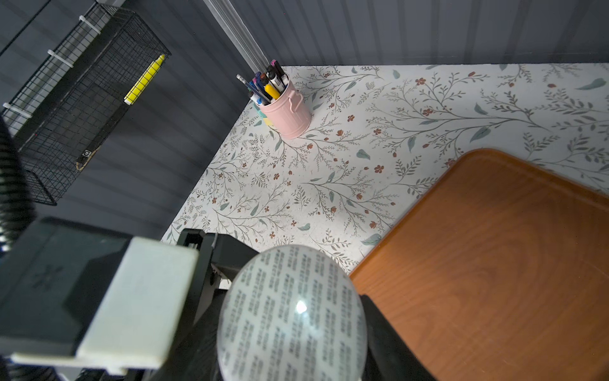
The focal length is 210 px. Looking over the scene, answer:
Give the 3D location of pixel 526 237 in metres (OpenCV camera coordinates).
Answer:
(0.285, 0.057, 0.261)

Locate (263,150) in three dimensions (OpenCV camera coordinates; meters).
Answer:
(-0.087, -0.095, 0.589)

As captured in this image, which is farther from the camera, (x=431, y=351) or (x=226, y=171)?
(x=226, y=171)

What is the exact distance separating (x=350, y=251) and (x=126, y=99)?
0.511 m

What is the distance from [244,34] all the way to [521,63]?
68.5 centimetres

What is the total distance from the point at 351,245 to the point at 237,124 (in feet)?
1.738

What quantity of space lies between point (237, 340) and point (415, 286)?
0.309 meters

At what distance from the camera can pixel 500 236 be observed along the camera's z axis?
10.76 inches

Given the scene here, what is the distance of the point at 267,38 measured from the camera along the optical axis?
66.4 centimetres

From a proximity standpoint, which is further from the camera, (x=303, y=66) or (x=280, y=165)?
(x=303, y=66)

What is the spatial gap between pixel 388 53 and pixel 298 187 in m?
0.347

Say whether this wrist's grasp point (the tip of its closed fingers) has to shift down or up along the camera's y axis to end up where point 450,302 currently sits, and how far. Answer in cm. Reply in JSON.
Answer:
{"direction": "down", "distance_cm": 8.6}

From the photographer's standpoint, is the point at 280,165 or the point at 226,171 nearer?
the point at 280,165

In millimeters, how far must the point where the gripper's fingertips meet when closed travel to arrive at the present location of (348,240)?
296

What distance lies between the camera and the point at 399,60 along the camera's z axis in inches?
18.91

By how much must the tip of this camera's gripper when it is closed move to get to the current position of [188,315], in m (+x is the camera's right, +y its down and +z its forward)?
(-0.060, 0.016, 0.024)

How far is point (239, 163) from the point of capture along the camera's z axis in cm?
62.0

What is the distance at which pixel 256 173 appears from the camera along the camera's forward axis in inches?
22.21

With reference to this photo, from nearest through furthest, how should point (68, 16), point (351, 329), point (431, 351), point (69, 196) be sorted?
point (351, 329) < point (431, 351) < point (68, 16) < point (69, 196)

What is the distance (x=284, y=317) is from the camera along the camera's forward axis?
0.066m

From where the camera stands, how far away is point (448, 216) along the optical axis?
12.22 inches

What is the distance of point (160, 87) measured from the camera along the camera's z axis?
1.932 ft

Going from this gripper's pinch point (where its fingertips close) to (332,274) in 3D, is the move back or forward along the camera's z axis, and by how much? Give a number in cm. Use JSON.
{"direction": "back", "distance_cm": 2.0}

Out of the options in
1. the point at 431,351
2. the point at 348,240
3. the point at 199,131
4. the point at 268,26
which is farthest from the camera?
the point at 199,131

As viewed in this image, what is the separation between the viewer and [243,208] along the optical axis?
53.6 centimetres

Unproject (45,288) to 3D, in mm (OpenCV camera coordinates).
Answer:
(-63, 24, 54)

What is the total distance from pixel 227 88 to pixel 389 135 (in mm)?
557
